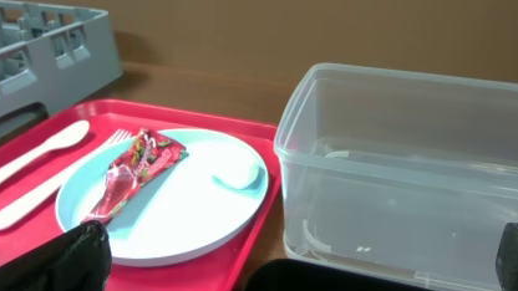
What's the sideways correction so the jaws line up with the plate located at 202,199? Use a full sentence.

The side offset from the fingertips to the plate located at 202,199 works out to 3.8 inches left.

From the fingertips, how far forward (along the gripper axis) is the plate located at 202,199? Use a full sentence.

Ignoring sideways offset, the plate located at 202,199 is ahead of the fingertips along the gripper's axis by 9.0 inches.

